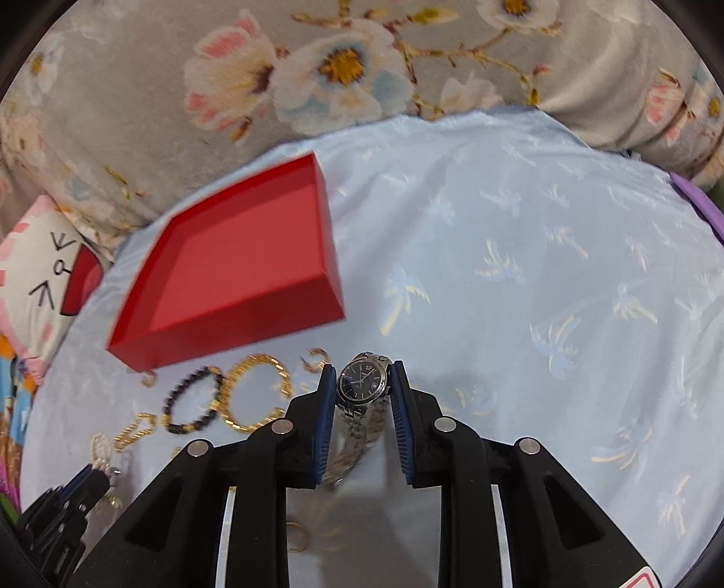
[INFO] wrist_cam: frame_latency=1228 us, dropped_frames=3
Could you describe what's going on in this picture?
A black gripper is holding a silver wristwatch above a light blue cloth with a pale printed pattern. An open red box sits nearby, with bracelets and other small pieces of jewellery scattered in front of it. Behind them is beige floral fabric, and a pillow with a drawn face is at the left edge.

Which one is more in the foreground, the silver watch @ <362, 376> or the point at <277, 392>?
the silver watch @ <362, 376>

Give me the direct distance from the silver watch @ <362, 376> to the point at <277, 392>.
approximately 0.088m

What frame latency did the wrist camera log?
The logged frame latency was 1228 us.

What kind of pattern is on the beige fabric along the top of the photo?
Large painted-style flowers

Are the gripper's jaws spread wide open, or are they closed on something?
The gripper is closed around a wristwatch.

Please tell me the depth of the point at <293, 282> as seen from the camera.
approximately 0.167m

